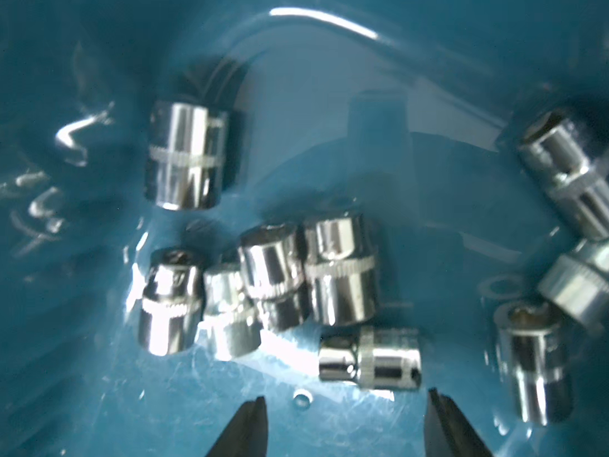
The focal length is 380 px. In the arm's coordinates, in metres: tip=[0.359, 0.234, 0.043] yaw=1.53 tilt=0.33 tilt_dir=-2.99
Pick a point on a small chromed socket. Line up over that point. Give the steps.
Small chromed socket: at (189, 128)
Where the gripper would land: (346, 387)
Offset right in the image: about -0.040 m
Offset up in the image: about 0.068 m
Image right, in the arm's axes = (cos(yaw), sin(yaw)) = (cos(1.53), sin(1.53)) = (0.041, 0.999)
Image up, in the arm's axes = (-sin(yaw), cos(yaw)) = (-0.999, 0.041)
Move = offset right * image right + offset up * image up = -0.040 * (0.041, 0.999) + 0.068 * (-0.999, 0.041) = (-0.070, -0.037) m
Goal = tip + move = (0.359, 0.234) + (-0.070, -0.037) = (0.289, 0.197) m
Length of the move = sqrt((-0.070)^2 + (-0.037)^2) = 0.079 m
Lined up to begin with (within 0.02 m)? 0.079 >= 0.02, so no
